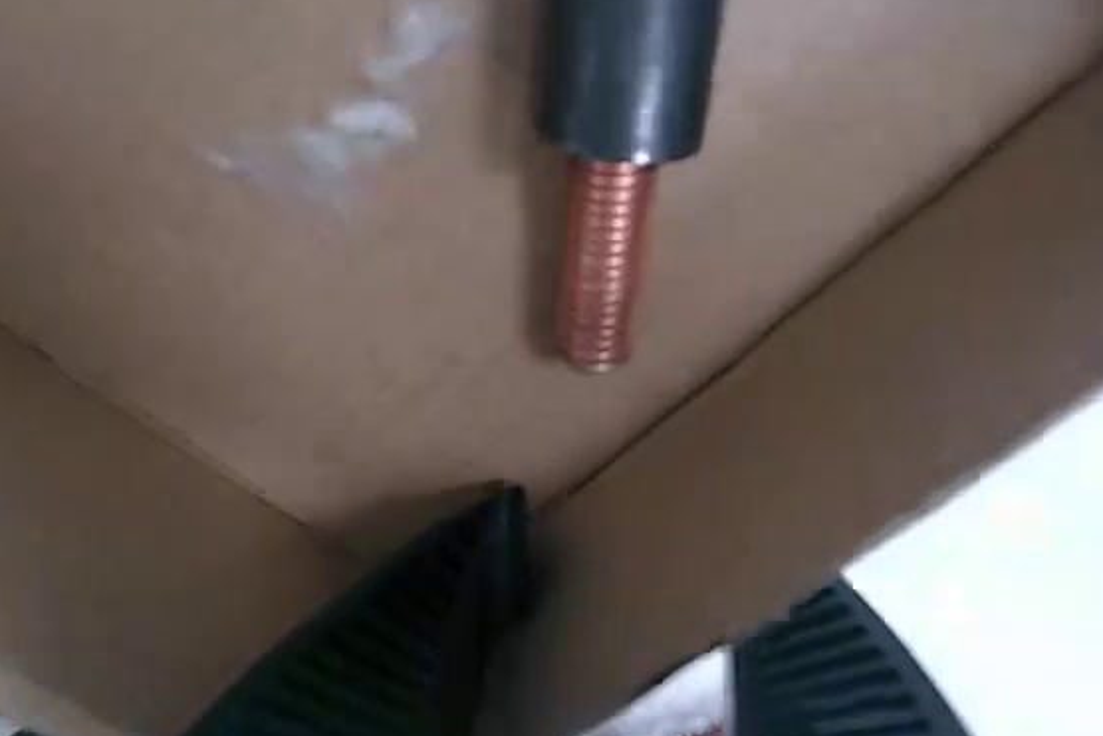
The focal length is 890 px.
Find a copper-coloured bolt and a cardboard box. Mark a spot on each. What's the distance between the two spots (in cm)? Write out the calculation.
Copper-coloured bolt: at (610, 195), depth ≈ 9.8 cm
Cardboard box: at (235, 354), depth ≈ 12.0 cm
Gap across the image ≈ 5.2 cm
Depth gap = 12.0 - 9.8 = 2.2 cm
Straight-line distance = √(gap across the image² + depth gap²) = √(5.2² + 2.2²) = 5.6 cm
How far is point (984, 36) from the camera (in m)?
0.10
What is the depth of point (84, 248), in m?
0.11
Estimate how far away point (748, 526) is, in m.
0.10
